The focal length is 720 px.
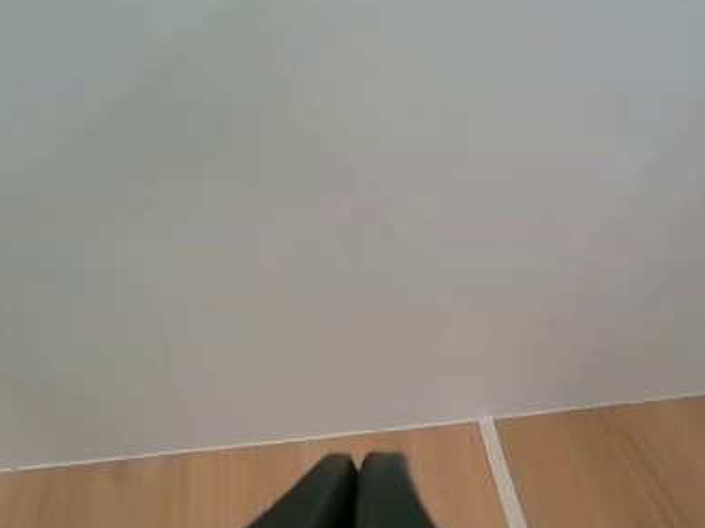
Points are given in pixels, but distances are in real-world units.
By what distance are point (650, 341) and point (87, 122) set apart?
40.6 centimetres

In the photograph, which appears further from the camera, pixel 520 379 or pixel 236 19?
pixel 520 379

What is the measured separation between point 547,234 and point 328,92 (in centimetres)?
16.9

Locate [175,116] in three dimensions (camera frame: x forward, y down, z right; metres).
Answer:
(0.382, -0.075, -0.089)

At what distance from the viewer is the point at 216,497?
0.511m

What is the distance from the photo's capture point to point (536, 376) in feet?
1.744

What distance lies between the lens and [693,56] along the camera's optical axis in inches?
14.98

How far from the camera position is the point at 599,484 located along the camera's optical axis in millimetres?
495

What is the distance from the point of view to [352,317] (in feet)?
1.569

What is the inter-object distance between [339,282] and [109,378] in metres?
0.169

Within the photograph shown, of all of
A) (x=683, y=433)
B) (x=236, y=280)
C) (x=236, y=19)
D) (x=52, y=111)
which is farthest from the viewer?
(x=683, y=433)

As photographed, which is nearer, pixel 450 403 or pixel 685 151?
pixel 685 151

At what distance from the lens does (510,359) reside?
518mm

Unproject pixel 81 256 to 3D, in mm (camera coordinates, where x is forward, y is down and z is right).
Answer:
(432, -4, -154)

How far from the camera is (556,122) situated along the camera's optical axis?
400 millimetres

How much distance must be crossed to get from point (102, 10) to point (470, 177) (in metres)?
0.207

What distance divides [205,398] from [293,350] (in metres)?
0.075

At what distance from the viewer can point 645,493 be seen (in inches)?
19.13

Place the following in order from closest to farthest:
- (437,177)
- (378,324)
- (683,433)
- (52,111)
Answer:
(52,111), (437,177), (378,324), (683,433)

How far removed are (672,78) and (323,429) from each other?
34.7cm

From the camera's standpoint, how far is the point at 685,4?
0.363 metres

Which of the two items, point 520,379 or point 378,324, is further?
point 520,379

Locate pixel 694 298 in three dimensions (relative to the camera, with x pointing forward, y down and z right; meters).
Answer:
(0.496, 0.025, 0.251)
